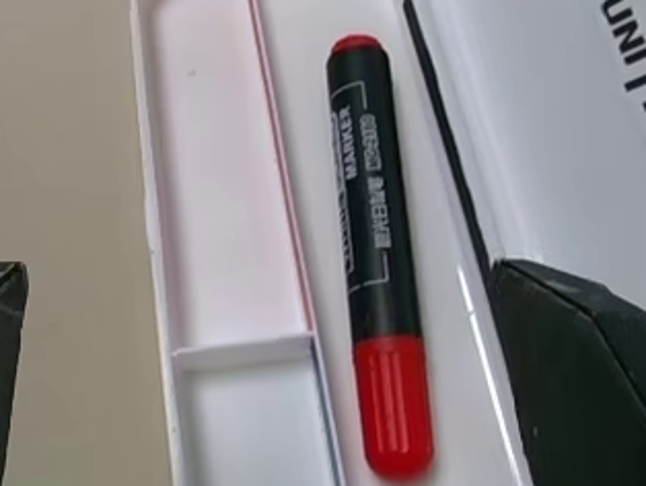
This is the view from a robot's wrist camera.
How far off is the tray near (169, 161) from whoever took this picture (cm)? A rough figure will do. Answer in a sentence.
From the lens, the tray near (169, 161) is about 23cm away.
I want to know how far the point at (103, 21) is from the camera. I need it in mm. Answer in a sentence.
In this image, the depth of the point at (103, 21) is roughly 257mm.
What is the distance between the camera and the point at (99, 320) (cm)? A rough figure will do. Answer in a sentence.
The distance between the lens and the point at (99, 320) is 21cm.
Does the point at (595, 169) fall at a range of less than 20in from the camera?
Yes
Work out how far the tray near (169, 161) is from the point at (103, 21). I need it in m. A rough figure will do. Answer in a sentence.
A string stretched from the tray near (169, 161) to the point at (103, 21) would measure 0.06m.
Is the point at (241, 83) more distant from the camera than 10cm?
Yes
